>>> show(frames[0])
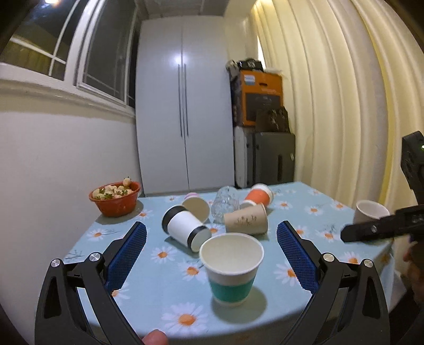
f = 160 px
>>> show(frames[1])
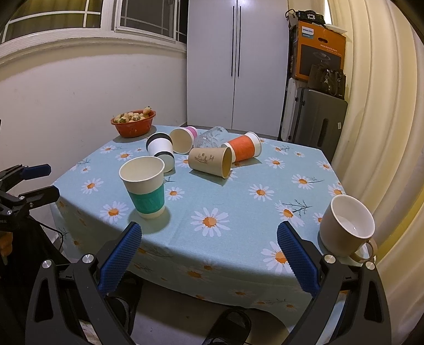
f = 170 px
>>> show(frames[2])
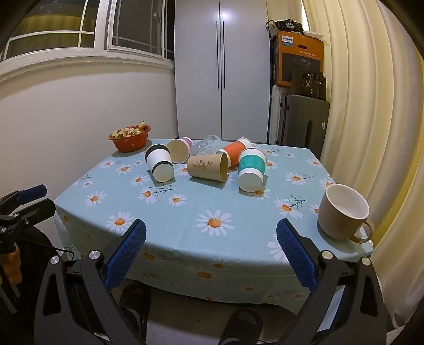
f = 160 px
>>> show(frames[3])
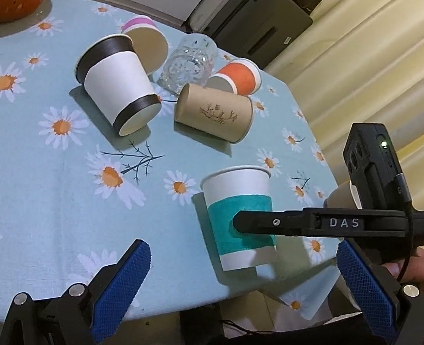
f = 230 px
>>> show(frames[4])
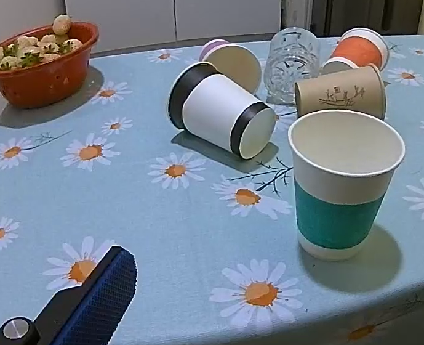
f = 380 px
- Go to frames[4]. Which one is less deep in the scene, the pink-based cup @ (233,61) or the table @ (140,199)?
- Should be the table.
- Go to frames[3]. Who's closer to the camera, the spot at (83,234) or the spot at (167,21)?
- That's the spot at (83,234).
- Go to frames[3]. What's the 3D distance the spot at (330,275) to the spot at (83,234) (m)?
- Straight line: 0.51 m.
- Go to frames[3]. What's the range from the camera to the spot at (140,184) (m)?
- I'd say 0.23 m.
